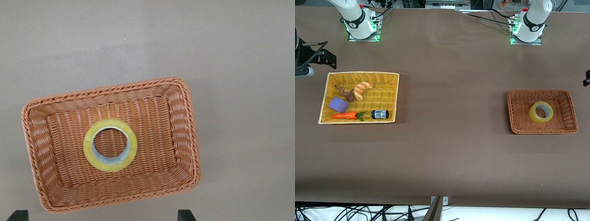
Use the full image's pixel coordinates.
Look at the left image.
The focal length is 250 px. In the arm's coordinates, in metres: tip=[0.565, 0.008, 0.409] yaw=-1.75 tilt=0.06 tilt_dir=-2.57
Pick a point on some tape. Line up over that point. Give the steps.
Tape: pixel (110, 145)
Where the gripper would land: (107, 126)
Gap right in the image ≈ 0.005 m
Gap up in the image ≈ -0.049 m
Image right, in the arm's axes = (cos(yaw), sin(yaw)) = (cos(-1.75), sin(-1.75)) = (-0.178, -0.984)
Image up, in the arm's axes = (-sin(yaw), cos(yaw)) = (0.984, -0.178)
Move = gap right · image right + gap up · image up = 0.005 · (-0.178, -0.984) + (-0.049) · (0.984, -0.178) = (-0.049, 0.004) m
Target = tip + move = (0.565, 0.008) + (-0.049, 0.004) = (0.516, 0.012) m
Distance to move = √((-0.049)² + 0.004²) = 0.049 m
Lined up already (within 0.02 m)? 0.049 ≥ 0.02, so no
